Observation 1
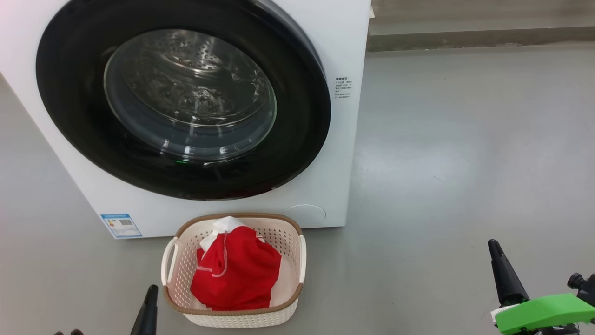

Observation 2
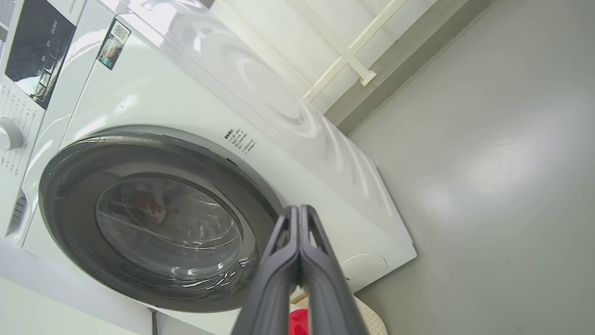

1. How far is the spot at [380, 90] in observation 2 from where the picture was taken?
I'd estimate 1245 millimeters.
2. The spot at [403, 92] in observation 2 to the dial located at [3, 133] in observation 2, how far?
Approximately 1272 millimeters.
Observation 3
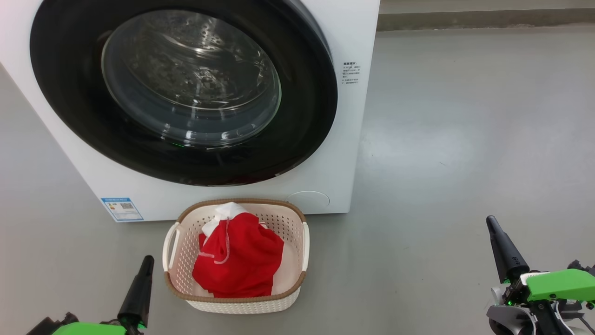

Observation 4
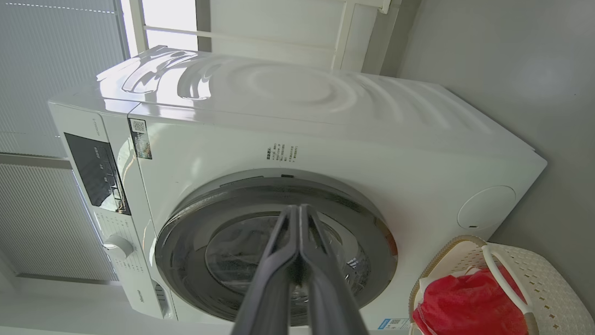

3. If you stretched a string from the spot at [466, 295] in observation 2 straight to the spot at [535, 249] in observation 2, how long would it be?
They're about 141 millimeters apart.
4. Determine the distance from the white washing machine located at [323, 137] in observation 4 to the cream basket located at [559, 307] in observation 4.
422 millimeters
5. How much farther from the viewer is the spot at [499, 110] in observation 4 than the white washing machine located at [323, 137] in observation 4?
Approximately 206 millimeters.
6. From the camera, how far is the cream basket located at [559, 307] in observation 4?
Estimated at 360 millimeters.
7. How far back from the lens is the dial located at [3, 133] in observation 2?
It's roughly 440 millimeters from the lens.
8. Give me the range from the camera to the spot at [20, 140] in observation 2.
I'd estimate 451 millimeters.
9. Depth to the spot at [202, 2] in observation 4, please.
About 1191 millimeters.
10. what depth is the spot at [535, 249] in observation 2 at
Estimated at 446 millimeters.
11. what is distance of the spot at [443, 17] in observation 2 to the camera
1152 millimeters from the camera.
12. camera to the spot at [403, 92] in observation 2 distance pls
Close to 1217 millimeters.
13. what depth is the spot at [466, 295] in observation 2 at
It's 483 millimeters away.
